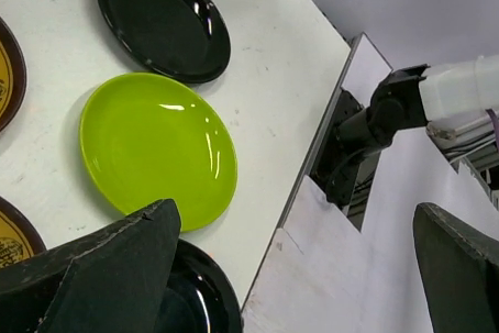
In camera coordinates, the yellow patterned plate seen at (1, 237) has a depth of 273 mm.
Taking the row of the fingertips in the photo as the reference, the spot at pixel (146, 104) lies above it.
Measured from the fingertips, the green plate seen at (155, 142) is 274 mm away.
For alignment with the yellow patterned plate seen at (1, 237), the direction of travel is left.
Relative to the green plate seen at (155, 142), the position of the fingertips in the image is lower.
